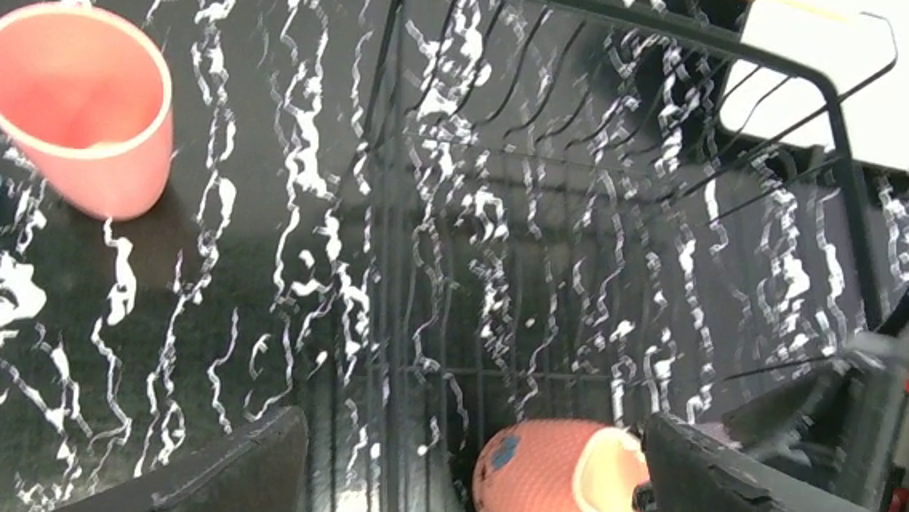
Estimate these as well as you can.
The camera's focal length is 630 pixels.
The terracotta cup seen at (556, 484) closer than 0.3 m to the fingertips?
A: Yes
B: No
A: Yes
Along the approach axis only, how far from the fingertips to the pink cup seen at (72, 80)?
A: 0.751 m
B: 0.428 m
C: 0.243 m
D: 0.139 m
C: 0.243 m
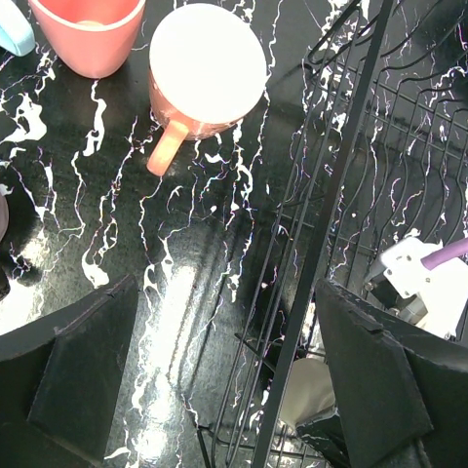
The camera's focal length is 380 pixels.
The terracotta cup seen at (208, 73) closer than 0.31 m to the fingertips?
A: Yes
B: No
A: Yes
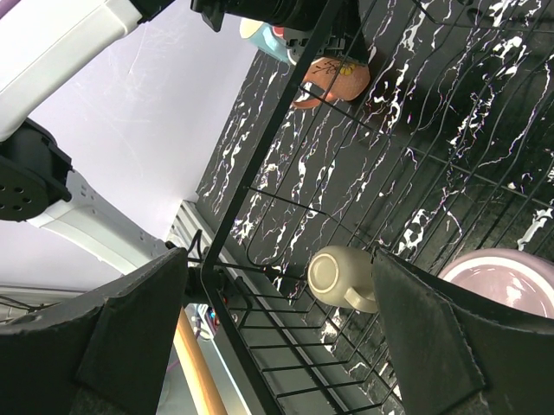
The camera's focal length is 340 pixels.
The terracotta mug seen at (352, 79) closer than 0.25 m to the fingertips?
A: Yes
B: No
B: No
